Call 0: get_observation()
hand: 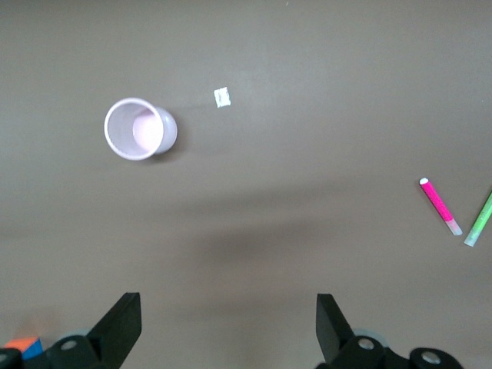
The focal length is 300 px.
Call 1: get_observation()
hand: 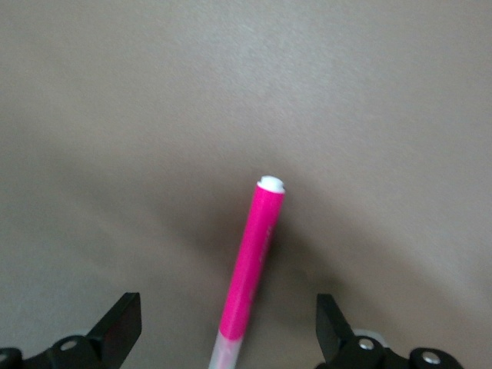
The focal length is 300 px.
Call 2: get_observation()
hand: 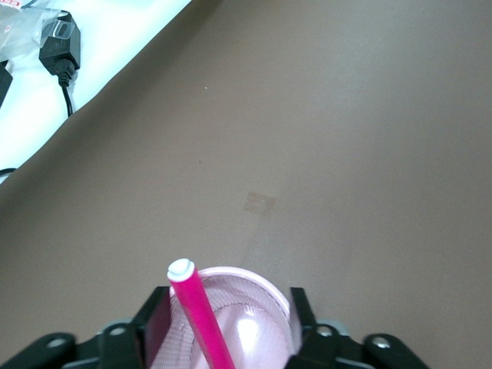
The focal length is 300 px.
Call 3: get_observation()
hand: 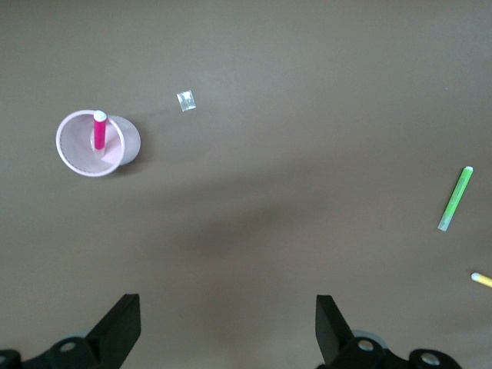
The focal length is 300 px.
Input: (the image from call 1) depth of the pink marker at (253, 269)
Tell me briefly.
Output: 17 cm, roughly.
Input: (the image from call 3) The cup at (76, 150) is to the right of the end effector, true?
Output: no
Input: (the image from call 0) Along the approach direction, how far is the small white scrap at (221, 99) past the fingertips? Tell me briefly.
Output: Something like 39 cm.
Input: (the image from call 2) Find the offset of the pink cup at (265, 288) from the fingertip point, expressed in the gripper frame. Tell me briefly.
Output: 2 cm right, 0 cm up and 0 cm forward in the hand's frame.
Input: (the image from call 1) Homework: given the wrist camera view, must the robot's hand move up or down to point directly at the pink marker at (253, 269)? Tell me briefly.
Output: Up in the wrist-cam view.
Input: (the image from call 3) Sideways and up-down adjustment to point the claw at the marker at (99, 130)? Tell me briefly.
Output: Shift it 20 cm left and 12 cm up.
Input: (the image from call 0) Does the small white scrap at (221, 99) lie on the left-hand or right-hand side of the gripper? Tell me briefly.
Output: For the small white scrap at (221, 99), it's left.
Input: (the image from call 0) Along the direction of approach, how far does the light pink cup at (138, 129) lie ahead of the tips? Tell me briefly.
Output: Something like 38 cm.
